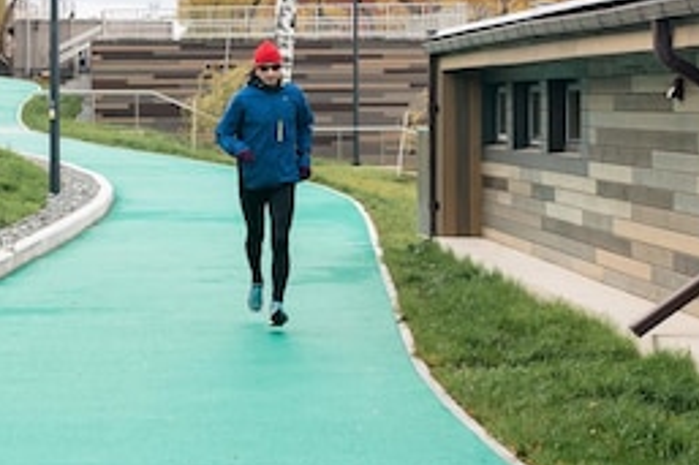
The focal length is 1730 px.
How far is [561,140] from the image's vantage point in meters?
13.0

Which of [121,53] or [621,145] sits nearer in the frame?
[621,145]

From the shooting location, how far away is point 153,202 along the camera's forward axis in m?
23.6

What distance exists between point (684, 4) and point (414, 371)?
272 centimetres

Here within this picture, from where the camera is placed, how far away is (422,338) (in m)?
10.9

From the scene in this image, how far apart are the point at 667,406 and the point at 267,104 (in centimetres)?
426

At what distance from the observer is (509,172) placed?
47.8ft

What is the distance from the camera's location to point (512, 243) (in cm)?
1453

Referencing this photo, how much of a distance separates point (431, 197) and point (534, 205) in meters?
2.28

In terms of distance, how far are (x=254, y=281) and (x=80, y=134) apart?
94.4ft

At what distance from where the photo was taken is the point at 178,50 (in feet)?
184

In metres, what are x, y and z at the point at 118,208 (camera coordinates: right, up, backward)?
(-3.04, 0.32, -22.69)

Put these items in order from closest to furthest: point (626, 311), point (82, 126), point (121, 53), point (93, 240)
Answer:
point (626, 311)
point (93, 240)
point (82, 126)
point (121, 53)

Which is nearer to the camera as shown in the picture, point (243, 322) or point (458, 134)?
point (243, 322)

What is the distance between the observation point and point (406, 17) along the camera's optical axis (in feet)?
191

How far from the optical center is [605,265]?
11817 millimetres

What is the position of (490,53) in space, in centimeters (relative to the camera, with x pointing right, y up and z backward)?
(112, 142, -1365)

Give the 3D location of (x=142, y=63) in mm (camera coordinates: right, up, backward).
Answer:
(-6688, 5447, -55627)

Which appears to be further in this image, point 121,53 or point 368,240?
point 121,53

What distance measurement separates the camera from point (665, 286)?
10680 mm

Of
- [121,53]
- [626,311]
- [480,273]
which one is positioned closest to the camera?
[626,311]

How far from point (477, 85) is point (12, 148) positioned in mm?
19719

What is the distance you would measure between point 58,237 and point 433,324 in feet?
23.8
